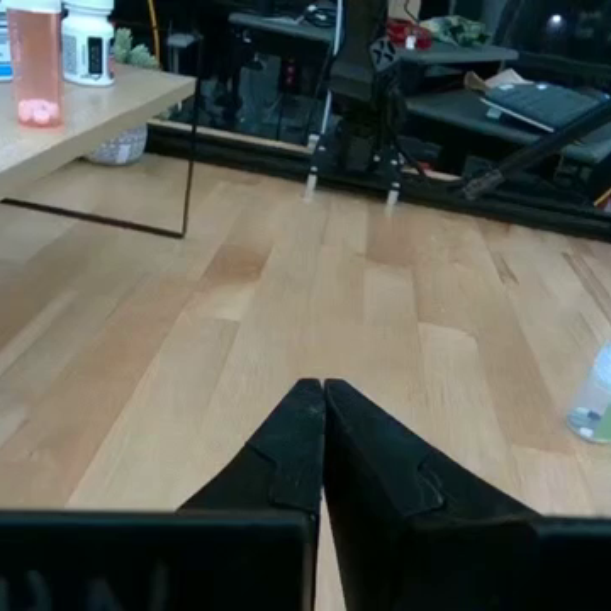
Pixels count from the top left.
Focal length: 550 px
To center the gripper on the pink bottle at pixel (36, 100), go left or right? Left.
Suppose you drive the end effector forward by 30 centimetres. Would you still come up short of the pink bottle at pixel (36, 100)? No.
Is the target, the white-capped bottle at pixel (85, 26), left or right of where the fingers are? Left.
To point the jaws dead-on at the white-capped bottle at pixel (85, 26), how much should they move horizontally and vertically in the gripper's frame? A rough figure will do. 6 inches to the left, then 4 inches up.
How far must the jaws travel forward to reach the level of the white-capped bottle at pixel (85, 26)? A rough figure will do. 13 inches.
